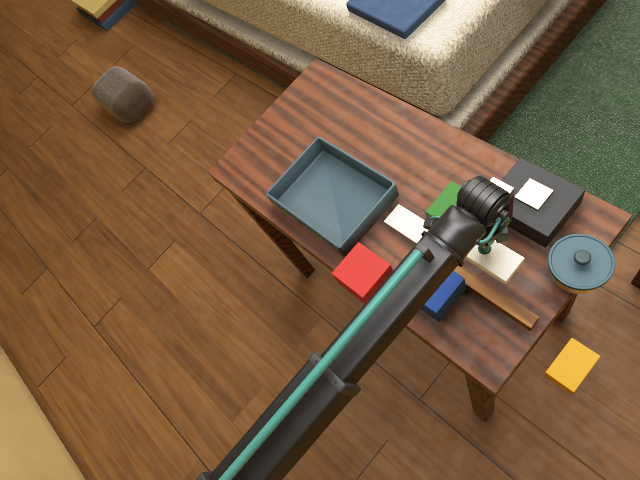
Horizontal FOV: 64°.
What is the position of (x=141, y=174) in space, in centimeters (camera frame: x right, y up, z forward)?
(-95.3, 35.0, 271.8)

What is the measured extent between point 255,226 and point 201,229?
0.283m

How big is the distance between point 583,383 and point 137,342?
1.791 m

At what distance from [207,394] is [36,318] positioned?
1.062 m

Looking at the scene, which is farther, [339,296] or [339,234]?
[339,296]

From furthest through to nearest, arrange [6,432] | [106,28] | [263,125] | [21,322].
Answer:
[106,28] → [21,322] → [6,432] → [263,125]

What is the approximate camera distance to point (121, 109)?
277.8cm

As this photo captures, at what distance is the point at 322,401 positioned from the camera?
30.72 inches

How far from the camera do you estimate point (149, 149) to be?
9.125 ft

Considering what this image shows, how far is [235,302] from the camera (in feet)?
7.274

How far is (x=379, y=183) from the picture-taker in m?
1.327

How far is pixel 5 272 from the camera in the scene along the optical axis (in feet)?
8.870

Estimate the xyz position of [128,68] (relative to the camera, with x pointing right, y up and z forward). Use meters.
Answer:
(-1.182, 1.058, 3.141)

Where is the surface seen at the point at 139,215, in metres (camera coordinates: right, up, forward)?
(-0.921, 0.125, 2.597)

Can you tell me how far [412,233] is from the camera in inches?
48.46

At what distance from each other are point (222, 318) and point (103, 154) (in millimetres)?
1329

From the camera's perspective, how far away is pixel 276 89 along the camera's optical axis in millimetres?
2693

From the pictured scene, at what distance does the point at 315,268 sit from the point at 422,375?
24.68 inches

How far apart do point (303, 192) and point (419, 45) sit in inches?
30.52

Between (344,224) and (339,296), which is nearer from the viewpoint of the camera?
(344,224)

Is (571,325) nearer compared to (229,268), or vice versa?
(571,325)

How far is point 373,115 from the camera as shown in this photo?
1.441m

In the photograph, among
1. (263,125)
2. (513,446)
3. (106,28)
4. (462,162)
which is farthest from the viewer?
(106,28)
